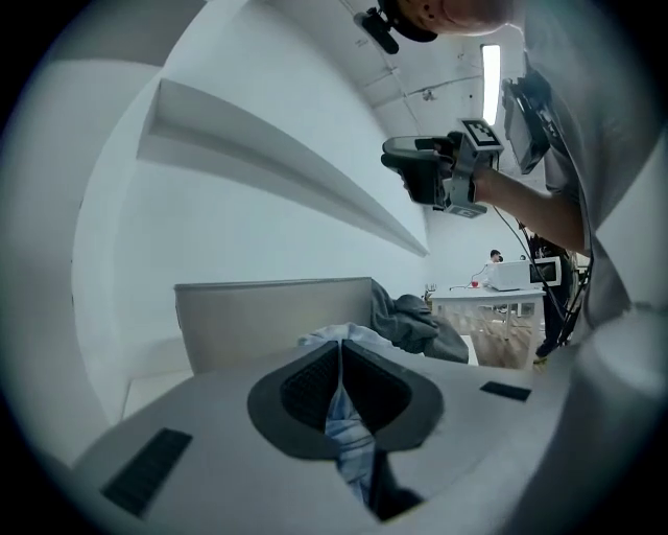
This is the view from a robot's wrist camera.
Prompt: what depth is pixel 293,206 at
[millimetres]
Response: 620 millimetres

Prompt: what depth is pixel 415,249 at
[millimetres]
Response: 2886 millimetres

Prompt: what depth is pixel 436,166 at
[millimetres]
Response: 207 millimetres

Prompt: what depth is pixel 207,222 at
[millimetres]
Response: 358 millimetres

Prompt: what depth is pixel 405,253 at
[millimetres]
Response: 2133 millimetres

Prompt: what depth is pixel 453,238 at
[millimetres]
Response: 3636 millimetres

